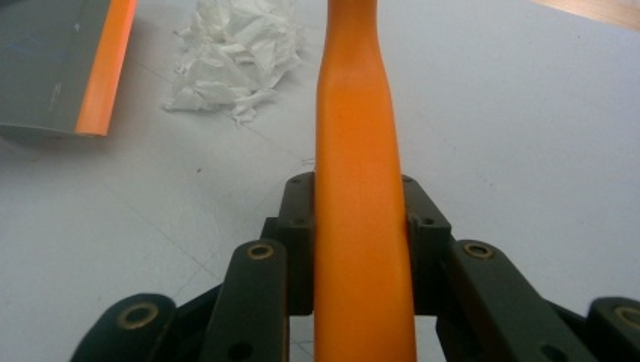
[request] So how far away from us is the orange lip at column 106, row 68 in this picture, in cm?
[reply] About 21.1 cm from the camera.
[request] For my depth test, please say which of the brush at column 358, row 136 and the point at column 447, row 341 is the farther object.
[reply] Looks like the brush at column 358, row 136.
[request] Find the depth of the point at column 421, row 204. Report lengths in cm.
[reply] I'd estimate 8.7 cm.
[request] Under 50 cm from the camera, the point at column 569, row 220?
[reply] yes
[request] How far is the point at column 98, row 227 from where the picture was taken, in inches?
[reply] It's about 7.8 in away.
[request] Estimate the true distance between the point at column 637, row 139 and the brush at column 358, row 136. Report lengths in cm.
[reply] Roughly 26.0 cm in a straight line.
